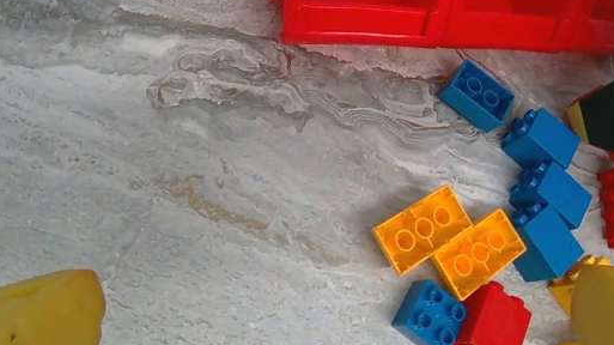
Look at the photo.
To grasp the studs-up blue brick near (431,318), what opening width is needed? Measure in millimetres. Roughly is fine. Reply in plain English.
The studs-up blue brick near (431,318) is approximately 36 mm in width.
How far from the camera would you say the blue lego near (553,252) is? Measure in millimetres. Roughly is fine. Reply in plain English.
In camera coordinates, the blue lego near (553,252) has a depth of 305 mm.
